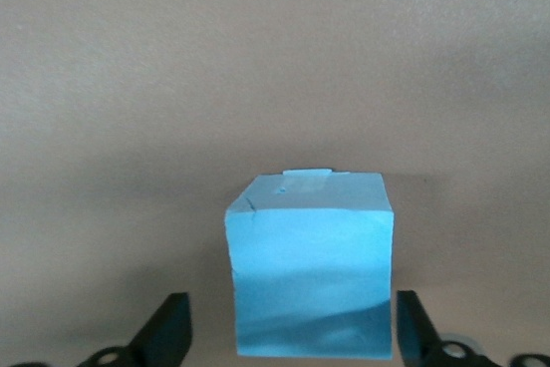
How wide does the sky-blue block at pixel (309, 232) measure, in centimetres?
about 5.6 centimetres
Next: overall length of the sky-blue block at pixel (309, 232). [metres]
about 0.079 metres
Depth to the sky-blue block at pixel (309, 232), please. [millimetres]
about 134 millimetres
